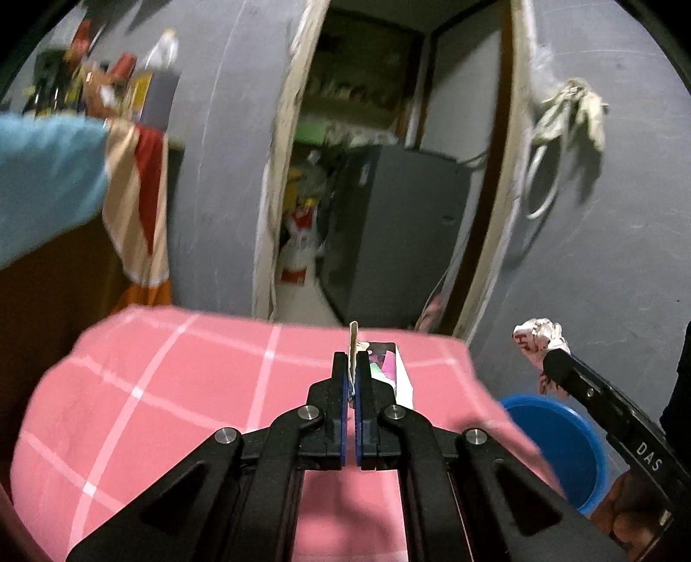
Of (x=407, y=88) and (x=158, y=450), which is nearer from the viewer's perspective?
(x=158, y=450)

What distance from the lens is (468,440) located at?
6.1 centimetres

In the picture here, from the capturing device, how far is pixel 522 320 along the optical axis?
30.37 inches

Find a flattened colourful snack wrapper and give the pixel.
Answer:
(391,368)

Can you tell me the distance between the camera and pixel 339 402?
0.274ft

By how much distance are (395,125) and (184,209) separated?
169.2 cm

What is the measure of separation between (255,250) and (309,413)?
0.594m

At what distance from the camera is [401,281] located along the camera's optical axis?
3.848ft

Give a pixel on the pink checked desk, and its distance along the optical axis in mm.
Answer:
(173, 389), 180 mm

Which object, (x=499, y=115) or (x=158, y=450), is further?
(x=499, y=115)

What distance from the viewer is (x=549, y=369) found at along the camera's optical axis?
0.117 meters

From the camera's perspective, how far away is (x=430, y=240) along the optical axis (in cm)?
112.5

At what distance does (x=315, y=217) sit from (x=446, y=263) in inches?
31.75

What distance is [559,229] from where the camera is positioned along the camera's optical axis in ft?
2.033

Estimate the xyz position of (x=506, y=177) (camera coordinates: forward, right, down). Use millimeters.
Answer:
(690, 521, -371)

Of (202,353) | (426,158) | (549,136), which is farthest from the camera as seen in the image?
(426,158)

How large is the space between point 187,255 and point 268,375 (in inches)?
18.91

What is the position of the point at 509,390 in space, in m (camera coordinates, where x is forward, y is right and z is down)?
(0.779, 0.590, 0.359)

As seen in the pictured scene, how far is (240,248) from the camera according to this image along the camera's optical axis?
599 millimetres
